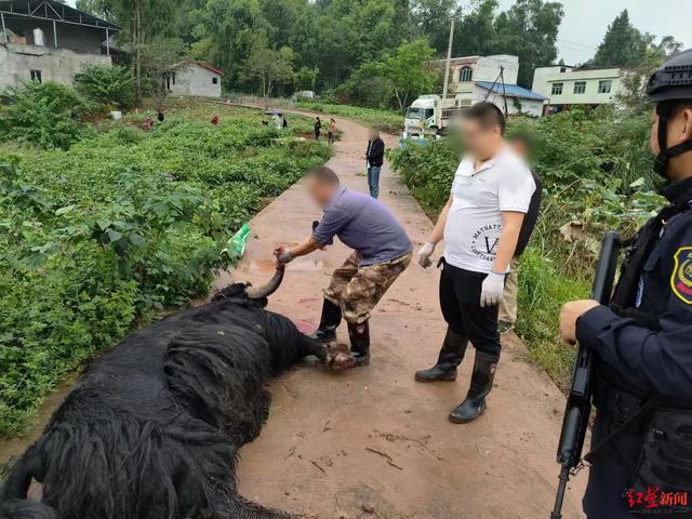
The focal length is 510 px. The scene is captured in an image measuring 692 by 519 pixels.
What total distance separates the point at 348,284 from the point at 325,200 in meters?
0.61

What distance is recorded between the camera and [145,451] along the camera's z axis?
1.86m

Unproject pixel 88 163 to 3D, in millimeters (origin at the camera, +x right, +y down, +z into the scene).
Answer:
(-6594, -2447, 12992)

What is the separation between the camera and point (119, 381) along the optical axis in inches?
85.8

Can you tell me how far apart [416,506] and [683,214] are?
177cm

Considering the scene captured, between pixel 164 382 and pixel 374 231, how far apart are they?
5.60 feet

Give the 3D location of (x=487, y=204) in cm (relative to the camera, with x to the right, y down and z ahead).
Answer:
(76, -29, 274)

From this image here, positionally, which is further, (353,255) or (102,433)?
(353,255)

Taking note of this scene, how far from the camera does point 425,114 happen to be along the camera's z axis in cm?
2691

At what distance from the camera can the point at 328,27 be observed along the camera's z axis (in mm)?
60125

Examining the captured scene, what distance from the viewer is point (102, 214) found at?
3.48 meters

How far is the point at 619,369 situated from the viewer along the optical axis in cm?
136

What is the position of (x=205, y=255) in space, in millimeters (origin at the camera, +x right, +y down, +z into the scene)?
(-1229, -33, 4461)

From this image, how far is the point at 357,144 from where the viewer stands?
23844 millimetres

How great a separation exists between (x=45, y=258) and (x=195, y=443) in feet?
5.82

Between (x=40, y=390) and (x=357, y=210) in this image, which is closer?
(x=40, y=390)

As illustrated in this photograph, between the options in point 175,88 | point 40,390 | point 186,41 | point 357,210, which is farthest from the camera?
point 186,41

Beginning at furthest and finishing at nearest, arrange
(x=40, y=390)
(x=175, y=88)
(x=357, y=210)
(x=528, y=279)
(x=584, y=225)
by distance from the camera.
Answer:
(x=175, y=88) > (x=584, y=225) > (x=528, y=279) > (x=357, y=210) > (x=40, y=390)

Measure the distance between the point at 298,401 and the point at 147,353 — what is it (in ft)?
3.61

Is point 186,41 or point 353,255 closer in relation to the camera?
point 353,255

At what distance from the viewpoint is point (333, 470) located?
2.60 metres

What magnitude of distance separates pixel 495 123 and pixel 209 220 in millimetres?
2765

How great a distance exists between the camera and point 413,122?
27266 mm
